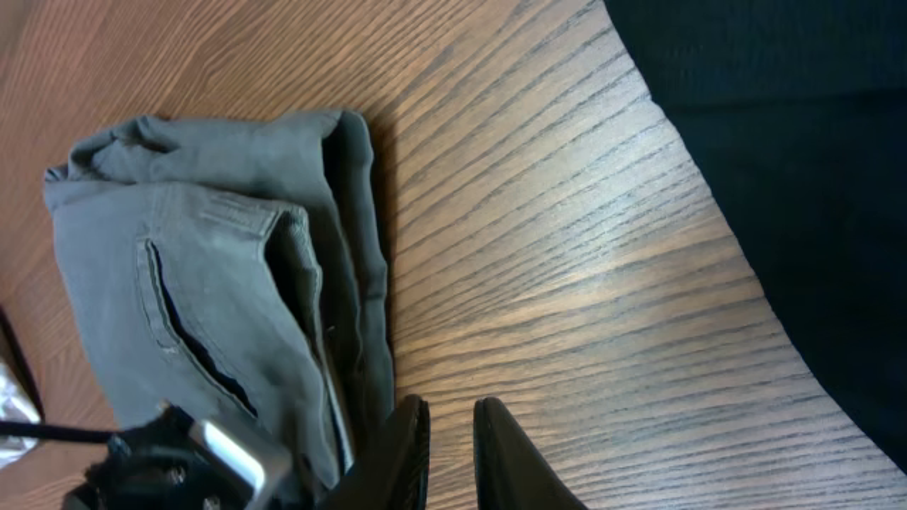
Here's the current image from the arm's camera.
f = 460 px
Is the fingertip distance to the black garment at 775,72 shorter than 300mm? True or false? True
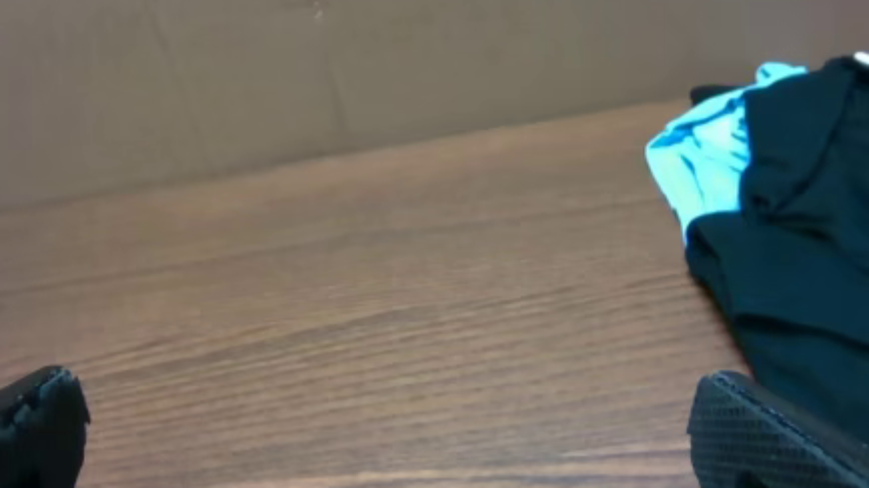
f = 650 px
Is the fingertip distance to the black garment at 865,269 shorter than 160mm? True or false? False
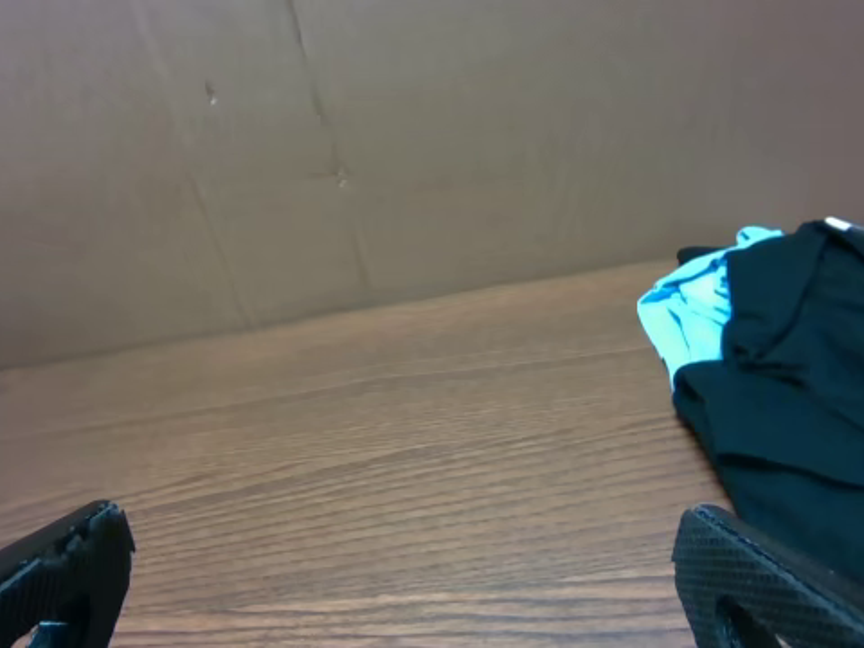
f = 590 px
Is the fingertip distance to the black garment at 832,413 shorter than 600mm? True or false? True
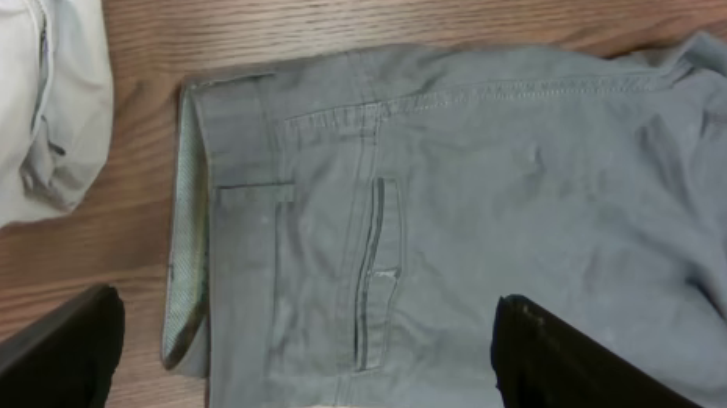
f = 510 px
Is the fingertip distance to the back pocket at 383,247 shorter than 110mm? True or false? False
